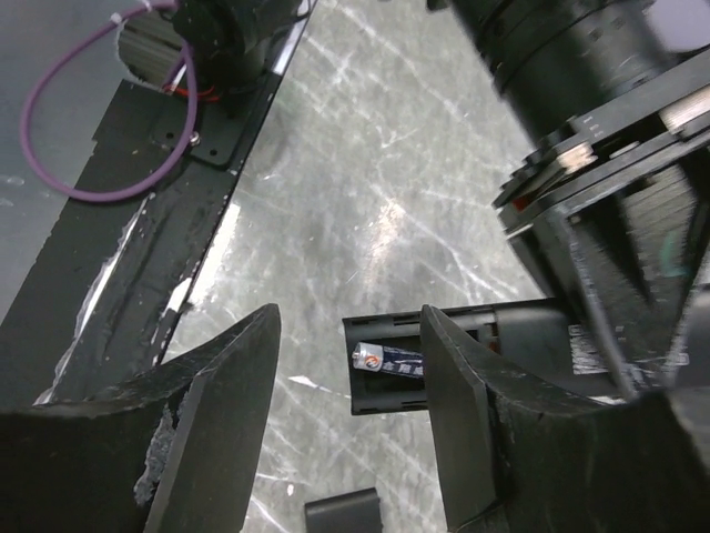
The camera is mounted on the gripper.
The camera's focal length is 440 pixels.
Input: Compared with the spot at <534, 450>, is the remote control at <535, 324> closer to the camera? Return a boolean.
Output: False
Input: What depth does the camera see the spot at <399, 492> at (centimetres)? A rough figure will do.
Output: 37 centimetres
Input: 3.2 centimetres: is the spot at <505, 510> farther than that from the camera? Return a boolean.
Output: True
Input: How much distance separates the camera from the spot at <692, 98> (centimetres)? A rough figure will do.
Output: 14 centimetres
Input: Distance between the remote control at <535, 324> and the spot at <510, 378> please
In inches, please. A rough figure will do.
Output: 4 inches
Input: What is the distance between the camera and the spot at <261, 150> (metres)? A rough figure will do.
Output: 0.41 metres
